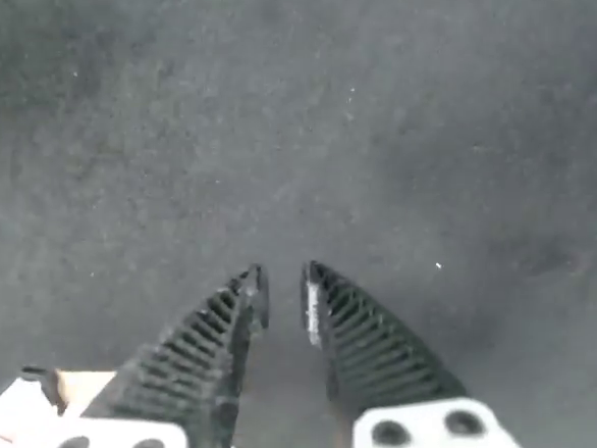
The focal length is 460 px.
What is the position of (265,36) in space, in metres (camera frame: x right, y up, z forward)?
(-0.011, 0.064, 0.156)

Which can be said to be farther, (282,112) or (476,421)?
(282,112)

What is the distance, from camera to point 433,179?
7.00 inches

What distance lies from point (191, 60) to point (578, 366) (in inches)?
8.47

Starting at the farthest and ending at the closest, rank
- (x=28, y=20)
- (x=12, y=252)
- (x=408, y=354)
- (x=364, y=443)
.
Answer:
(x=12, y=252), (x=28, y=20), (x=408, y=354), (x=364, y=443)

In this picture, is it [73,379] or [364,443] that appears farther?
[73,379]

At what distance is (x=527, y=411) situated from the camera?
0.226 meters

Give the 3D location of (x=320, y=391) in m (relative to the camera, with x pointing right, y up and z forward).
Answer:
(0.010, -0.078, 0.218)

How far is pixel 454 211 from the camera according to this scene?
183 mm

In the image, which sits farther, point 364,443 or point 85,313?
point 85,313

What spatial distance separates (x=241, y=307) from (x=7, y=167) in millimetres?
118

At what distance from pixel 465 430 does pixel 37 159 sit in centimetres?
16.6

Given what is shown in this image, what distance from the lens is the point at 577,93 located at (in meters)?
0.166

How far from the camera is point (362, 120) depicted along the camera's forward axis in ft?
0.552

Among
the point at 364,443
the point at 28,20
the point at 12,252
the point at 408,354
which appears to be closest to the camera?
the point at 364,443

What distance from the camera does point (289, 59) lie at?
6.28 inches

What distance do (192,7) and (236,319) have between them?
10.6cm

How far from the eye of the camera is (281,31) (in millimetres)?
156

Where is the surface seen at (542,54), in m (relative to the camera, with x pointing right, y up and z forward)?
(0.086, 0.059, 0.161)

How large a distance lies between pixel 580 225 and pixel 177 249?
0.535ft

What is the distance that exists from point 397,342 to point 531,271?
123 mm

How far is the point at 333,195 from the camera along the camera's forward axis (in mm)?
180

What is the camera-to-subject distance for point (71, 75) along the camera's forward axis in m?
0.160
